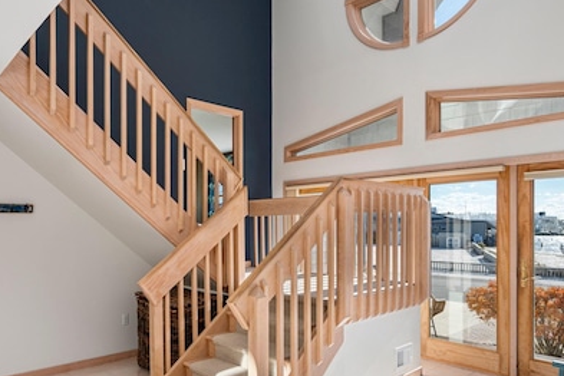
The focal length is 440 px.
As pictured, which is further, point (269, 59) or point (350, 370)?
point (269, 59)

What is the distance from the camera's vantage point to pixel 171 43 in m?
5.35

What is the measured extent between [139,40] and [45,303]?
3.09 metres

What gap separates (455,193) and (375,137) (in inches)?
42.2

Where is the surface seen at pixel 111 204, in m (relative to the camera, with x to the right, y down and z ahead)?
(-1.54, 0.15, 3.79)

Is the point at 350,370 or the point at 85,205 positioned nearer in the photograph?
the point at 350,370

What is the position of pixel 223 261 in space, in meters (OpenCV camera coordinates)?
(-0.56, 0.70, 4.00)

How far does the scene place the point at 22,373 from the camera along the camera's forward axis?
3.84m

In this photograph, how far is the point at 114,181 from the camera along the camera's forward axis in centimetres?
345

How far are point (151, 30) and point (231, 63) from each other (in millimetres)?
1163

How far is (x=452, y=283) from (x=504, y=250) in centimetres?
65

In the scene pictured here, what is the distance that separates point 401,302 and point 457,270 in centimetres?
118

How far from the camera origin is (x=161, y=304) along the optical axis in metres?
3.28

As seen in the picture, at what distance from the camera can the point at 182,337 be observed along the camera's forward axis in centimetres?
353

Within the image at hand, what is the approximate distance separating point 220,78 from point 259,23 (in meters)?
1.12

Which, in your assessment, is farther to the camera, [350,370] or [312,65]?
[312,65]

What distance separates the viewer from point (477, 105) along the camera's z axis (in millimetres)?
4440

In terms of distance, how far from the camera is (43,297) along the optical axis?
4.03 metres

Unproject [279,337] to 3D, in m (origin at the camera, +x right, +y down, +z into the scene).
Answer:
(-0.02, 0.96, 2.71)

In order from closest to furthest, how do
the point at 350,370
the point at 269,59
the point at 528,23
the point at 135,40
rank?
the point at 350,370, the point at 528,23, the point at 135,40, the point at 269,59

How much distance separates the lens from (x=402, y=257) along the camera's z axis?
3.90m

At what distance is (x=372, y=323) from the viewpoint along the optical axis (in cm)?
353

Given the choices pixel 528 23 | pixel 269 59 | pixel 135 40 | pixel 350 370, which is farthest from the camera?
pixel 269 59
